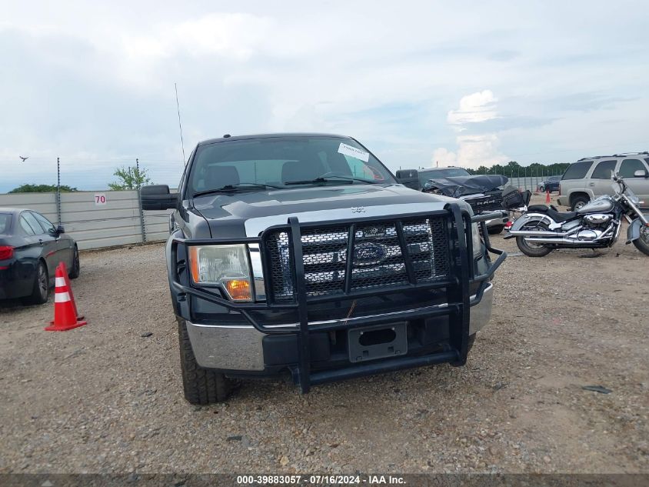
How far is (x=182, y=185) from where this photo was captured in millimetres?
3936

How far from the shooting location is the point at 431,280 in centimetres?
267

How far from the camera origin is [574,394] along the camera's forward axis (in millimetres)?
3093

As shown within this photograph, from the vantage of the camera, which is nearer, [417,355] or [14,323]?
[417,355]

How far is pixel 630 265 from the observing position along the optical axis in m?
7.26

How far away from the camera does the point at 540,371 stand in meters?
3.47

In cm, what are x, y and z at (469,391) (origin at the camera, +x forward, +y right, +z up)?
(321, 94, -96)

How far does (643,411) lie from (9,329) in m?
5.84

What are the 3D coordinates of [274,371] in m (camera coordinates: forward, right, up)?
(2.61, -0.26, -0.67)

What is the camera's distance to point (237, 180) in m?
3.80

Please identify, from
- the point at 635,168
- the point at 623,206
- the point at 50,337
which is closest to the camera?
the point at 50,337

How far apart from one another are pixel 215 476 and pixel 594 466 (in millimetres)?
1808

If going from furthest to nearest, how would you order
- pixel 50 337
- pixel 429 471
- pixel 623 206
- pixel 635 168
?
pixel 635 168 > pixel 623 206 > pixel 50 337 > pixel 429 471

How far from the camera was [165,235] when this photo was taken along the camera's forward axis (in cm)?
1616

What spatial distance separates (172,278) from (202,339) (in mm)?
393

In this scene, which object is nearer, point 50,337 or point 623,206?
point 50,337

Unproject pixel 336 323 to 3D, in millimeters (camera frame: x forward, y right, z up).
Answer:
(2519, 60, -405)

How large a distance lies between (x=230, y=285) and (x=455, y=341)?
49.6 inches

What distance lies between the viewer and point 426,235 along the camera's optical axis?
2.70m

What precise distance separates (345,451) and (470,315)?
1.03 metres

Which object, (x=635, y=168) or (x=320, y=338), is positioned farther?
(x=635, y=168)

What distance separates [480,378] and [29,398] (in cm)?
312

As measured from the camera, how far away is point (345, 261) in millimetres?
2541
